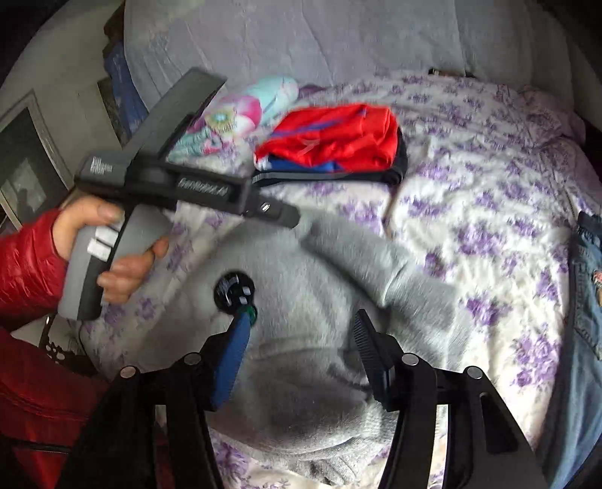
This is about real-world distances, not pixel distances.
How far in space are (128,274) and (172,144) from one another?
0.101 m

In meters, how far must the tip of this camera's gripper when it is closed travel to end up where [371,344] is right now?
0.050

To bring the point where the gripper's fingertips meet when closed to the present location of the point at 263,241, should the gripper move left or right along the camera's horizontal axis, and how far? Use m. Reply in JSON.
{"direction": "left", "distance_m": 0.034}

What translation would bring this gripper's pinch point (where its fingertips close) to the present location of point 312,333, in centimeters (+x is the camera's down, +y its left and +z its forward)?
(1.5, -0.6, 2.0)

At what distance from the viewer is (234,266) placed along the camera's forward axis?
0.608 ft

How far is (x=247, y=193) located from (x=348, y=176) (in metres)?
0.252

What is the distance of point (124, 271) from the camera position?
13.6 centimetres

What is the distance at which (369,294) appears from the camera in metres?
0.154

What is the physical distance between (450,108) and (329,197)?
1.488 ft

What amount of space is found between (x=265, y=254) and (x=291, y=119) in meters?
0.329

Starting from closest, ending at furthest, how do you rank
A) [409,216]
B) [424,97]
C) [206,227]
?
[409,216]
[206,227]
[424,97]

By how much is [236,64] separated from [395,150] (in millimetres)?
826

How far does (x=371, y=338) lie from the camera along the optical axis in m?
0.089

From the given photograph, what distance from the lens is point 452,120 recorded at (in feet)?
1.319

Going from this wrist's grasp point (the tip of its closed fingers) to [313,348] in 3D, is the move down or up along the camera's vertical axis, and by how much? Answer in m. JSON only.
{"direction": "down", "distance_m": 0.024}

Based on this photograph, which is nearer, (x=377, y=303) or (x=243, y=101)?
(x=377, y=303)

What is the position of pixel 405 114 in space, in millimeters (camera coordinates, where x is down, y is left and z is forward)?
(-357, -258, 462)

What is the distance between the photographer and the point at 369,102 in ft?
1.708

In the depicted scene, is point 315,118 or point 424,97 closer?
point 315,118

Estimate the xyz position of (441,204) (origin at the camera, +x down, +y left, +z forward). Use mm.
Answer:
(-70, -189, 268)

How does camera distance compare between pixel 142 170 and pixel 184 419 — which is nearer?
pixel 184 419

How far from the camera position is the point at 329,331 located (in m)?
0.149

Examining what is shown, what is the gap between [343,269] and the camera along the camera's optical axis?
165 millimetres

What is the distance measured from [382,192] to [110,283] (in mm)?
333

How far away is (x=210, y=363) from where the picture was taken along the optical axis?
73mm

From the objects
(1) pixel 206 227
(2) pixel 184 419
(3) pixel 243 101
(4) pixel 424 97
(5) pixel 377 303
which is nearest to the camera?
(2) pixel 184 419

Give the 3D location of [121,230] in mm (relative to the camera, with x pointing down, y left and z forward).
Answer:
(-18, 132, 130)
